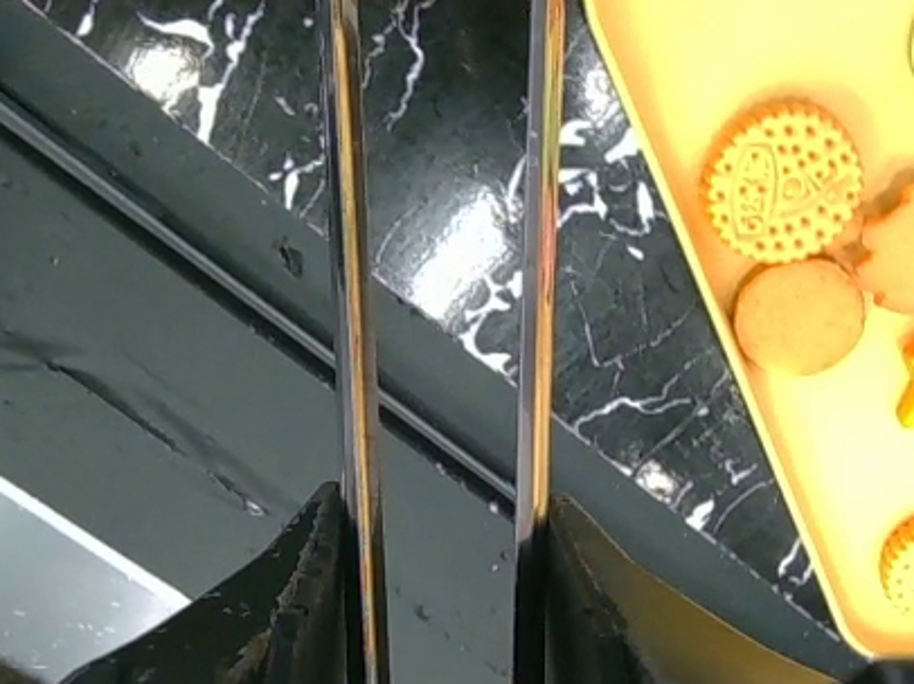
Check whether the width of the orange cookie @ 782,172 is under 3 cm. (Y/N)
N
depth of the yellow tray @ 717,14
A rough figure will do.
Looks like 26 cm.
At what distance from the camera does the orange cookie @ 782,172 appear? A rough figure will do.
Roughly 27 cm.
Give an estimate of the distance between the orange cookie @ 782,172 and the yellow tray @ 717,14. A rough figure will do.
Estimated: 5 cm.
